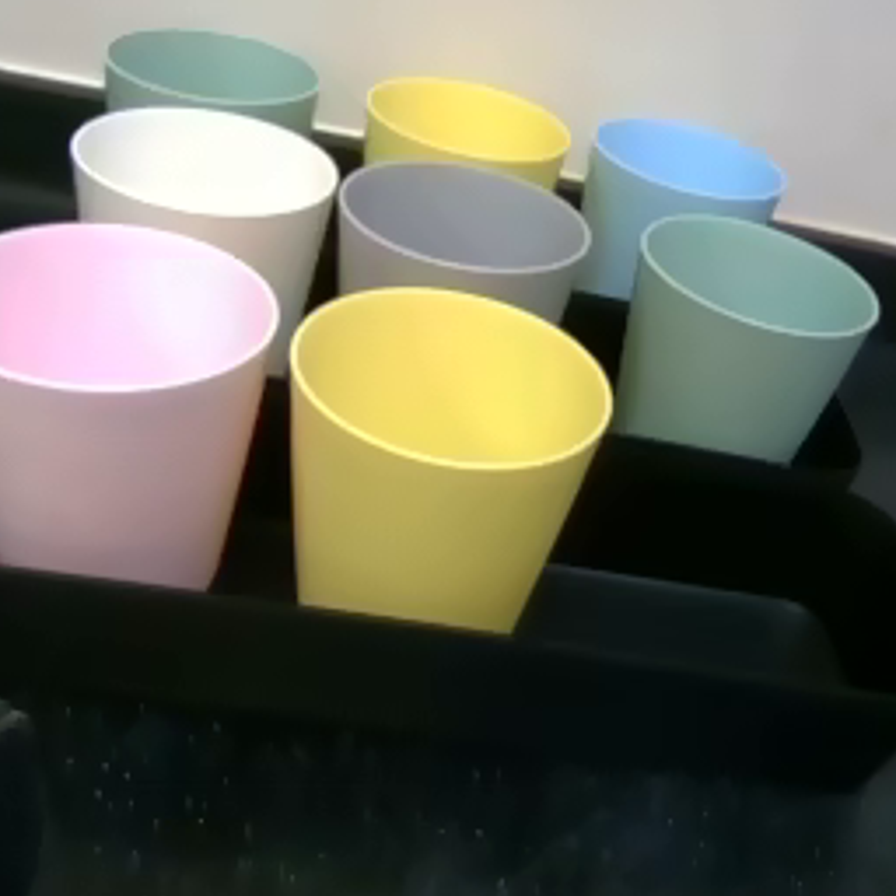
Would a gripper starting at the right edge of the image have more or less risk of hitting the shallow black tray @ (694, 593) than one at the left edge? more
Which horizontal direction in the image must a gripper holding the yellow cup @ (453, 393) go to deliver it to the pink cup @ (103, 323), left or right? left
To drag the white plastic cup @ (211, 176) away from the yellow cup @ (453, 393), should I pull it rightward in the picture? no
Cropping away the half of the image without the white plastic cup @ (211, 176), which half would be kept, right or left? left
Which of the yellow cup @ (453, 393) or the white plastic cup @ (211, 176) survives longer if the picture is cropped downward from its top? the yellow cup
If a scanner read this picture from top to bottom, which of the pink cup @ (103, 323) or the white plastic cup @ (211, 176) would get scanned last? the pink cup
